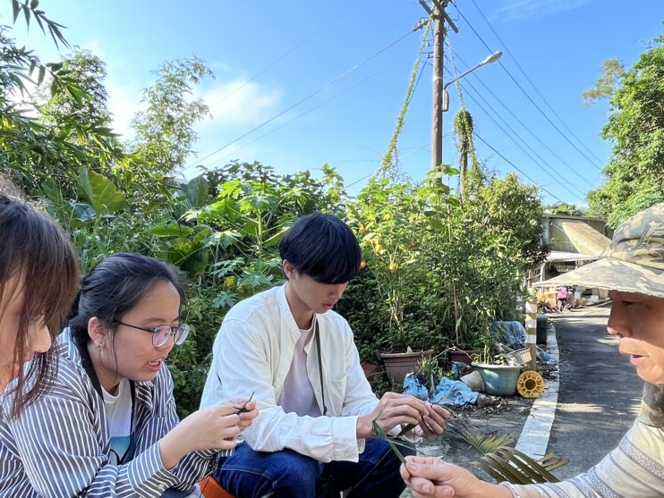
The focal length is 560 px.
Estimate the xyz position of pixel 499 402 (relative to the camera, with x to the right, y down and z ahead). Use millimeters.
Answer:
(1809, 1686, 5991)

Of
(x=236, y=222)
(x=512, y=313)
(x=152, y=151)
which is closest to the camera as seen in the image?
(x=236, y=222)

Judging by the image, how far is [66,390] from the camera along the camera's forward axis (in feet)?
5.83

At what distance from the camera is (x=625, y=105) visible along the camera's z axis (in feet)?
72.8

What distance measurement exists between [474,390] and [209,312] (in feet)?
10.9

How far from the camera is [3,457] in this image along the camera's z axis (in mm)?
1804

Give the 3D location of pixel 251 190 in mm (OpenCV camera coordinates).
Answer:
(-1059, -725, 7361)

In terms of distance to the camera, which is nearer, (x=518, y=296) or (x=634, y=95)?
(x=518, y=296)

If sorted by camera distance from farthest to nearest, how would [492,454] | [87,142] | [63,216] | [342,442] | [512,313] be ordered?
1. [512,313]
2. [87,142]
3. [63,216]
4. [492,454]
5. [342,442]

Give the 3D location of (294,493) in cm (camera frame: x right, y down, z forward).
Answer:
(-14, 92, 205)

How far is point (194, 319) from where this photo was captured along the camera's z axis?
436 centimetres

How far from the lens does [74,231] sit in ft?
12.5

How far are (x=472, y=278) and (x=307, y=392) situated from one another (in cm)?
464

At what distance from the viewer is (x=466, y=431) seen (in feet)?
14.3

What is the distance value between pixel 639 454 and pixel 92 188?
4.66 m

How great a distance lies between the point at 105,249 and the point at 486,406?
13.4 feet

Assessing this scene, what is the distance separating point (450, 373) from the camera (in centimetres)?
635

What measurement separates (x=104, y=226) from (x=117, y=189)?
1.11m

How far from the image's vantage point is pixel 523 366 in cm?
674

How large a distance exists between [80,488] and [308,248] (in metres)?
1.25

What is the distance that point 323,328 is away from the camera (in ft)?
9.01

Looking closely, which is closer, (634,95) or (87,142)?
(87,142)
